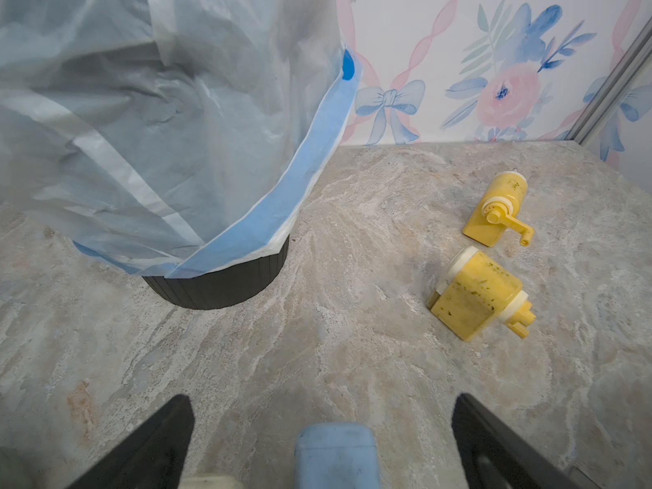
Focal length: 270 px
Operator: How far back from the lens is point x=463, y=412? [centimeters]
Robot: About 8.8 cm.
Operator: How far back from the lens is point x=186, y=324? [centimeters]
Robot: About 29.9 cm.
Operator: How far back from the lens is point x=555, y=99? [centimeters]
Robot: About 62.6 cm.
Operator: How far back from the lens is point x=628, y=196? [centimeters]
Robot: About 53.2 cm.
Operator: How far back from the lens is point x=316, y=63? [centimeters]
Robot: About 20.8 cm.
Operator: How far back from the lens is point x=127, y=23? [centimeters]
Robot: About 10.4 cm.
